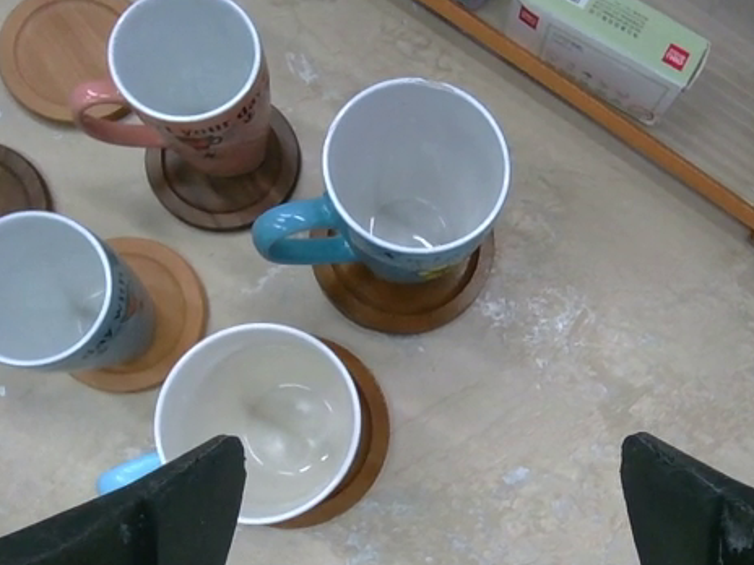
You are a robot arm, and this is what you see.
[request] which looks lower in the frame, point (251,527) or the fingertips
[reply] Point (251,527).
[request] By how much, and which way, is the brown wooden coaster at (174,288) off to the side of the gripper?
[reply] 15.0 cm left.
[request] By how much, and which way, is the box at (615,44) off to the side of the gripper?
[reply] 10.1 cm right.
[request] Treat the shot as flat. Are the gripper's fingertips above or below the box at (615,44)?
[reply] Below.
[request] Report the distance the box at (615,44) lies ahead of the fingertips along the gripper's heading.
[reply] 28.6 cm.
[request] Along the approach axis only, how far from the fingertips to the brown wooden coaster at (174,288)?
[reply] 18.8 cm.
